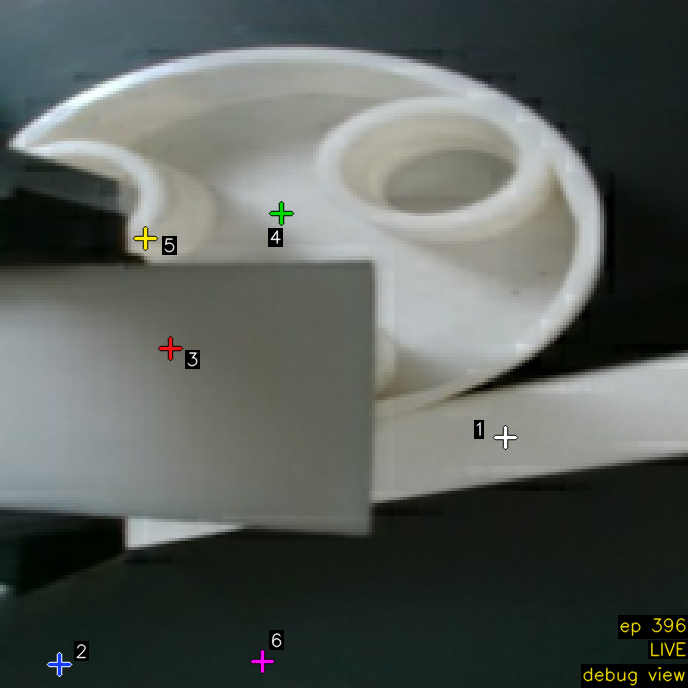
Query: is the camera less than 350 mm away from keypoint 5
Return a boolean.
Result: True
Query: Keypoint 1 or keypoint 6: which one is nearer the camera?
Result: Keypoint 1
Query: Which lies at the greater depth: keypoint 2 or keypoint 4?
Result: Keypoint 2
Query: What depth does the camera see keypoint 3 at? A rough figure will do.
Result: Roughly 76 mm
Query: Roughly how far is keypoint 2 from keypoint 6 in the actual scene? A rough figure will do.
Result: Roughly 47 mm
